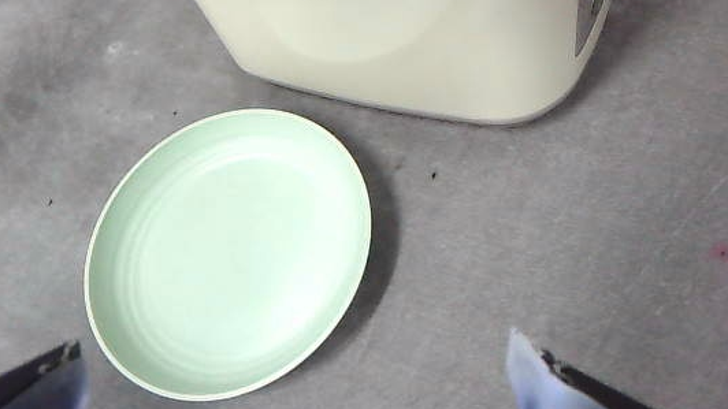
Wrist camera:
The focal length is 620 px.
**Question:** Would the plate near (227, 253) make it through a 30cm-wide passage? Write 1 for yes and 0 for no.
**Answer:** 1

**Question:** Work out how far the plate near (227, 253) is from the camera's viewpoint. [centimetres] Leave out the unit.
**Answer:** 41.3

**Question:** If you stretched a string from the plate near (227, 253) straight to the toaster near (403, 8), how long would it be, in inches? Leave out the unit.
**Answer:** 7.6

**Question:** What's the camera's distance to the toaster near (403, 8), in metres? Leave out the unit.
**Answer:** 0.305

